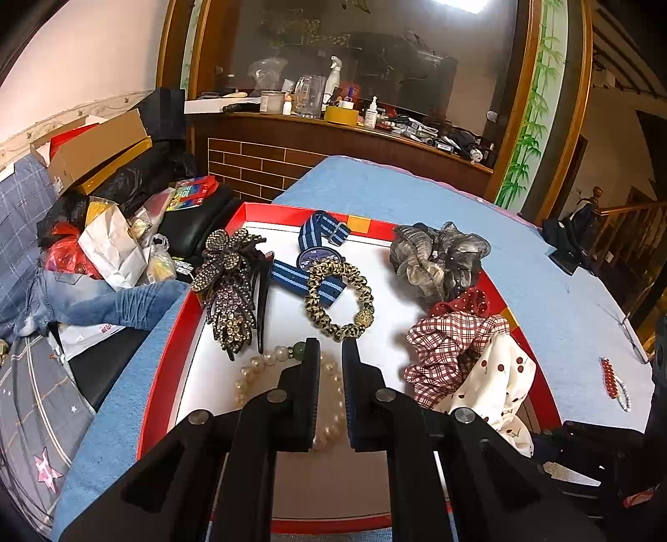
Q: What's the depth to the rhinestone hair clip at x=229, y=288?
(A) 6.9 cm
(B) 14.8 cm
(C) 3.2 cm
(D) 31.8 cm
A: (B)
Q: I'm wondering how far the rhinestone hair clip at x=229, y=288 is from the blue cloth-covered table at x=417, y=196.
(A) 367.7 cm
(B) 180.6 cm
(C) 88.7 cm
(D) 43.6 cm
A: (D)
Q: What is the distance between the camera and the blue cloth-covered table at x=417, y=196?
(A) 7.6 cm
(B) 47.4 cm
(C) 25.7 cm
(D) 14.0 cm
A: (B)
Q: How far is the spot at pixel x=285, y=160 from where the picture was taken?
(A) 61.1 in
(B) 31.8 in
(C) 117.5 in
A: (B)
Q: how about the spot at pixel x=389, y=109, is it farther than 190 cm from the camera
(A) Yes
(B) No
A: (B)
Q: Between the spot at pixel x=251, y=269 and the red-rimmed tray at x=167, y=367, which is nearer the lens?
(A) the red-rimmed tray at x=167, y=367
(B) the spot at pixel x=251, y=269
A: (A)
